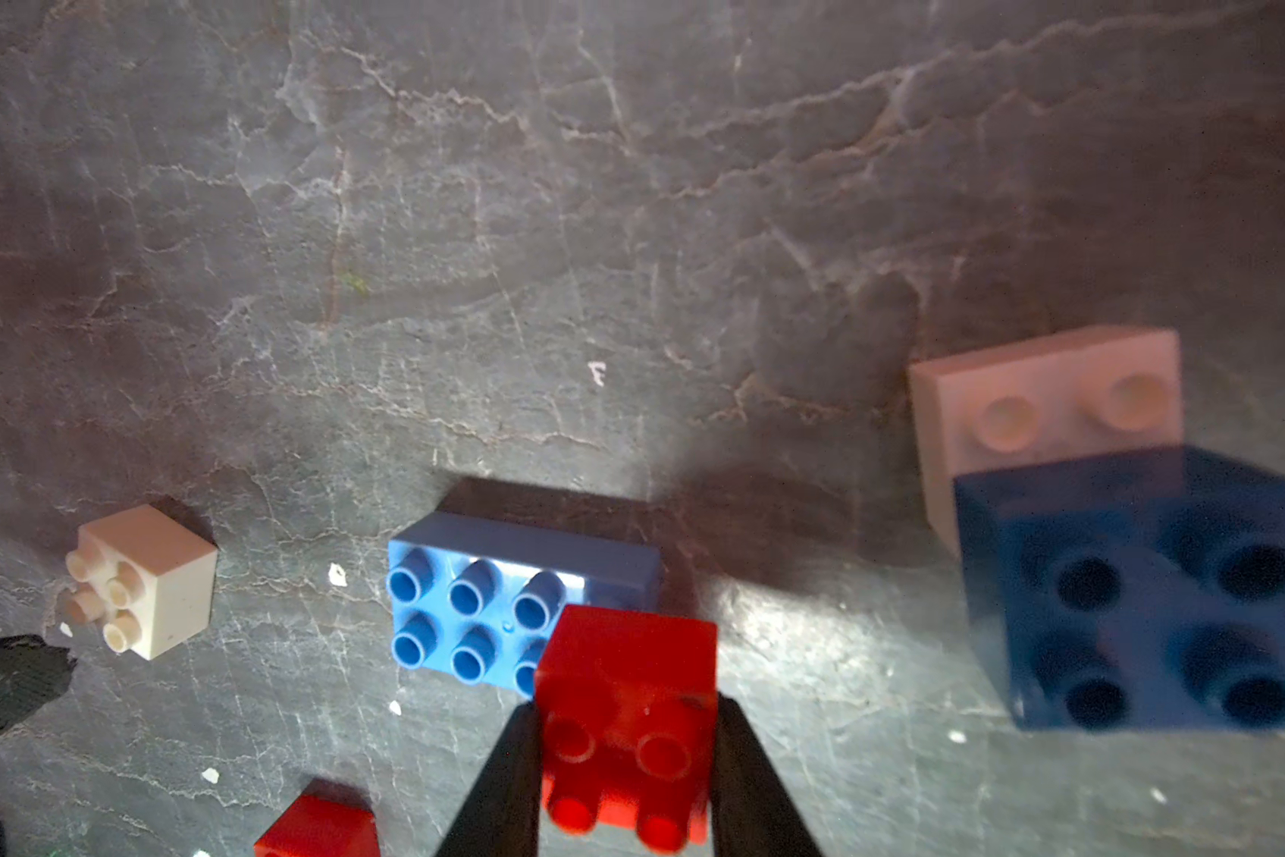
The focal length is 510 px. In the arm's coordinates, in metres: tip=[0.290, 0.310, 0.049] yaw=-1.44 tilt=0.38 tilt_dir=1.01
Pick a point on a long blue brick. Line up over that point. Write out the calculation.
Long blue brick: at (477, 599)
Where the gripper would land: (616, 737)
Error right in the image ≈ -0.037 m
Error up in the image ≈ 0.013 m
Image right, in the arm's axes = (cos(yaw), sin(yaw)) = (cos(-1.44), sin(-1.44)) = (0.130, -0.991)
Image up, in the arm's axes = (-sin(yaw), cos(yaw)) = (0.991, 0.130)
Move = error right × image right + error up × image up = -0.037 × (0.130, -0.991) + 0.013 × (0.991, 0.130) = (0.008, 0.038) m
New position = tip + move = (0.290, 0.310) + (0.008, 0.038) = (0.298, 0.348) m
Distance to move = √(0.008² + 0.038²) = 0.039 m
Lined up before the move (within 0.02 m)? 0.039 ≥ 0.02, so no
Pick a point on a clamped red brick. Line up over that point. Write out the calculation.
Clamped red brick: at (628, 670)
Where the gripper would land: (616, 737)
Error right in the image ≈ 0.003 m
Error up in the image ≈ 0.014 m
Image right, in the arm's axes = (cos(yaw), sin(yaw)) = (cos(-1.44), sin(-1.44)) = (0.130, -0.991)
Image up, in the arm's axes = (-sin(yaw), cos(yaw)) = (0.991, 0.130)
Move = error right × image right + error up × image up = 0.003 × (0.130, -0.991) + 0.014 × (0.991, 0.130) = (0.014, -0.001) m
New position = tip + move = (0.290, 0.310) + (0.014, -0.001) = (0.304, 0.309) m
Distance to move = √(0.014² + (-0.001)²) = 0.014 m
Lined up before the move (within 0.02 m)? 0.014 < 0.02, so yes
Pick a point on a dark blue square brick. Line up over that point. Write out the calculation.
Dark blue square brick: at (1132, 583)
Where the gripper would land: (616, 737)
Error right in the image ≈ 0.070 m
Error up in the image ≈ 0.039 m
Image right, in the arm's axes = (cos(yaw), sin(yaw)) = (cos(-1.44), sin(-1.44)) = (0.130, -0.991)
Image up, in the arm's axes = (-sin(yaw), cos(yaw)) = (0.991, 0.130)
Move = error right × image right + error up × image up = 0.070 × (0.130, -0.991) + 0.039 × (0.991, 0.130) = (0.048, -0.064) m
New position = tip + move = (0.290, 0.310) + (0.048, -0.064) = (0.338, 0.246) m
Distance to move = √(0.048² + (-0.064)²) = 0.080 m
Lined up before the move (within 0.02 m)? 0.080 ≥ 0.02, so no
